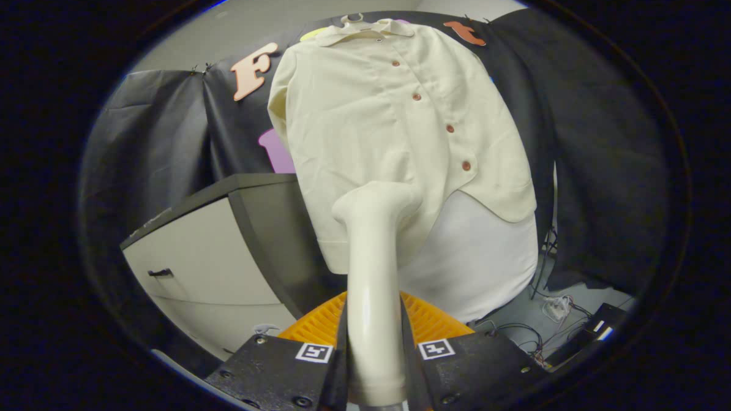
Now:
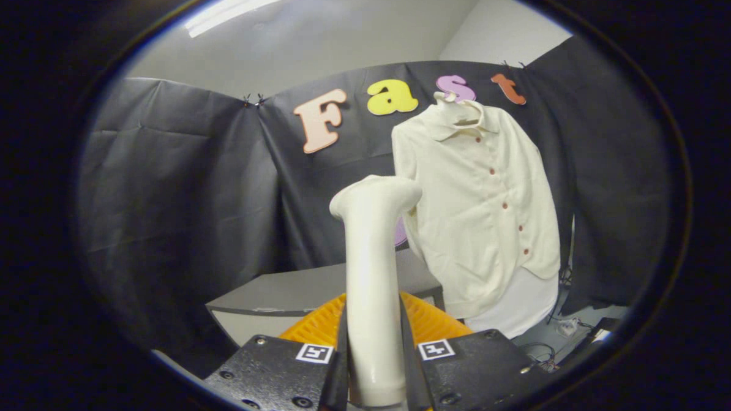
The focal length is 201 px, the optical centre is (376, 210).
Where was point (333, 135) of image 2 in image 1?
[260, 79]
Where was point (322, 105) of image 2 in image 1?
[255, 58]
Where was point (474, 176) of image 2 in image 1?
[368, 68]
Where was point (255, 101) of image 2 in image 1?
[202, 70]
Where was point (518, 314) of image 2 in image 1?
[467, 273]
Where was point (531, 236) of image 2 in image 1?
[472, 144]
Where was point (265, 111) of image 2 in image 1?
[210, 75]
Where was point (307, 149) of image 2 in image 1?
[236, 97]
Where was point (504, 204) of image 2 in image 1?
[415, 95]
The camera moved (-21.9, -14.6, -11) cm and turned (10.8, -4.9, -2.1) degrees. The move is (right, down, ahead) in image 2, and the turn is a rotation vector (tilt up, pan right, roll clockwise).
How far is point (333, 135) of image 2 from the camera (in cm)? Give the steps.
In image 1: (260, 79)
Lens distortion: too large to triangulate
Depth by eye ≈ 81.0 cm
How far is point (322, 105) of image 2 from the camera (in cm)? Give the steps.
In image 1: (255, 58)
Lens distortion: too large to triangulate
Depth by eye ≈ 81.8 cm
